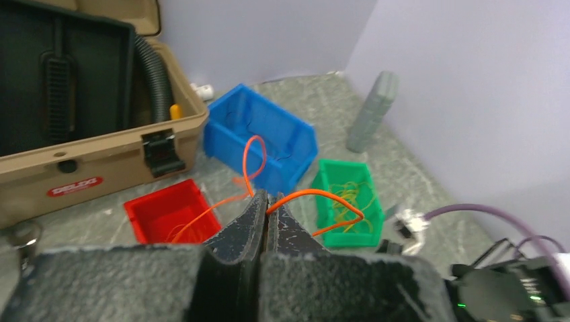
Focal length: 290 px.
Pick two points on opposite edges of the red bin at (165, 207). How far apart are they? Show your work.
Actual span ≈ 12.3 cm
Edge pixels: (134, 233), (209, 205)
Apparent span = √((209 − 134)² + (233 − 205)²) = 80 px
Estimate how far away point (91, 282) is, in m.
0.031
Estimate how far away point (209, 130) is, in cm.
59.4
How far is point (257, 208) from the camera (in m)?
0.114
